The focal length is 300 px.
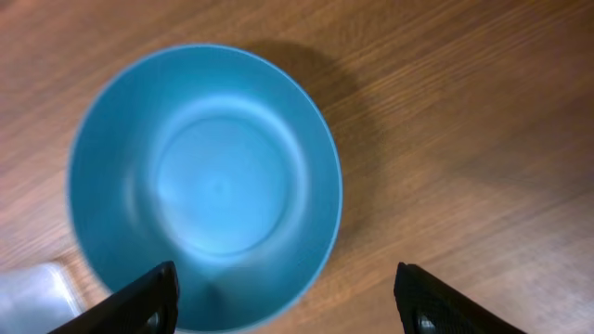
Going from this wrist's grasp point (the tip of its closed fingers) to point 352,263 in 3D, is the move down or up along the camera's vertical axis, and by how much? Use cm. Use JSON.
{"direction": "down", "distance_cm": 4.4}

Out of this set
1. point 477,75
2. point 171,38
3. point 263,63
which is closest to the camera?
point 263,63

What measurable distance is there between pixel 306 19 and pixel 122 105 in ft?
0.532

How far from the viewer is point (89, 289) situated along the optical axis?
0.904ft

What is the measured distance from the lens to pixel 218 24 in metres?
0.261

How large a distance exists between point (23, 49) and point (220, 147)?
0.221m

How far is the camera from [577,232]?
22.1cm

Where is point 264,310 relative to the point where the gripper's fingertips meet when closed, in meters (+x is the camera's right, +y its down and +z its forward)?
(-0.021, 0.068, 0.118)

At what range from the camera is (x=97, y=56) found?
10.89 inches

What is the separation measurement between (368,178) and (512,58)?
14.2cm

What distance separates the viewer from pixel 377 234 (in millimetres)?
240

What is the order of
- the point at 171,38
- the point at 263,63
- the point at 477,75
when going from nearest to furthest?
the point at 263,63
the point at 477,75
the point at 171,38

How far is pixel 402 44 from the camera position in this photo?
0.239m

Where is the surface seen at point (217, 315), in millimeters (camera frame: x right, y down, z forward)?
(-56, 110, 220)

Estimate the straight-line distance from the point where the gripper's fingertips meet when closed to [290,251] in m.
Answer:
0.149

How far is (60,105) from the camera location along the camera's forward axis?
11.08 inches

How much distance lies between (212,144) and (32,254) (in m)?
0.208

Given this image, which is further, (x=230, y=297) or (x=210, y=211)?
(x=210, y=211)

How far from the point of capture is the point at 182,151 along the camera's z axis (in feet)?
0.858

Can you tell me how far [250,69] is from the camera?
0.220 m

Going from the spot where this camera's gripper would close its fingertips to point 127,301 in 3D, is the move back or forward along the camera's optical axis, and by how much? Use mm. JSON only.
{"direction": "back", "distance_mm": 29}

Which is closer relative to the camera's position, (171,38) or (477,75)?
(477,75)

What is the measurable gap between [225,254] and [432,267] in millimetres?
169

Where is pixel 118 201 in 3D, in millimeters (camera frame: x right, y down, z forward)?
(-141, 29, 240)

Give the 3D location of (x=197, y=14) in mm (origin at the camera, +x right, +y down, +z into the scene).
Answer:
(-85, -134, 264)

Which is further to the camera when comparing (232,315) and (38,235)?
(38,235)

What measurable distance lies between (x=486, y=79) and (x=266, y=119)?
0.575 feet
